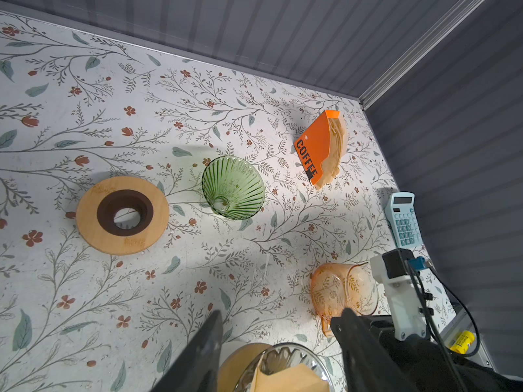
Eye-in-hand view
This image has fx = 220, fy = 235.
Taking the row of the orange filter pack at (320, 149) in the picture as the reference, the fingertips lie below it.
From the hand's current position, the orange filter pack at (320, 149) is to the right.
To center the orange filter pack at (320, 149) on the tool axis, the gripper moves 9 cm right and 4 cm down.
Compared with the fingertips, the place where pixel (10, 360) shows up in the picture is lower.
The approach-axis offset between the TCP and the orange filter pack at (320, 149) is 41 cm.
